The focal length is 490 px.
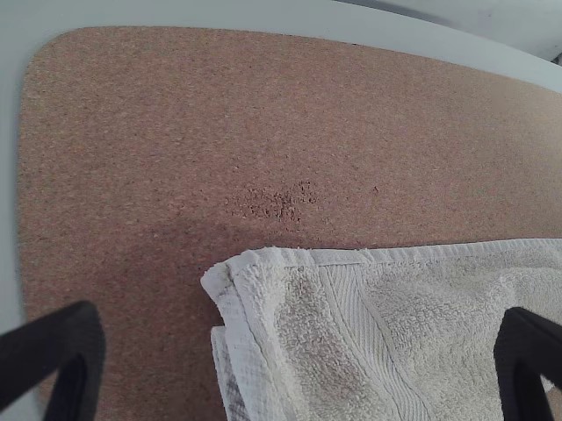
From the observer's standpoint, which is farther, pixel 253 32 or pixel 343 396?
pixel 253 32

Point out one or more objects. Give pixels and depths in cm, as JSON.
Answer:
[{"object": "towel", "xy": [351, 325], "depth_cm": 22.6}]

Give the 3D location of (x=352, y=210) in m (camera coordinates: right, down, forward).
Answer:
(0.027, -0.005, 0.261)

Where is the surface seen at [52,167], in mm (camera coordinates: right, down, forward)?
(-115, -24, 194)

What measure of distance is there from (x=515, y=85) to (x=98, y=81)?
0.376 m

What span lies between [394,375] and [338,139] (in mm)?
137

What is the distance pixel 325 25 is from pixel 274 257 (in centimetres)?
18.6

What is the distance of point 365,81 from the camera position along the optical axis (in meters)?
0.310

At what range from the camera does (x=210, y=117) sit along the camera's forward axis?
9.58 inches

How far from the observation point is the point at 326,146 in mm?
270

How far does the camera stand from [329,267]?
0.778 ft

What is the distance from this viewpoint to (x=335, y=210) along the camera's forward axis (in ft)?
0.838

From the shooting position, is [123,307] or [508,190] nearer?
[123,307]

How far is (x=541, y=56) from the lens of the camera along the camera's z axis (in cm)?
98.7

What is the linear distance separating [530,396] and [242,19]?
275 millimetres

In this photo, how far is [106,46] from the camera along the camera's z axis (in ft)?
0.758

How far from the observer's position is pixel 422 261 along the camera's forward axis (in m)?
0.270

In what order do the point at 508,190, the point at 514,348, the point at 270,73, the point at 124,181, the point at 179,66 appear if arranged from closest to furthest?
the point at 514,348 < the point at 124,181 < the point at 179,66 < the point at 270,73 < the point at 508,190
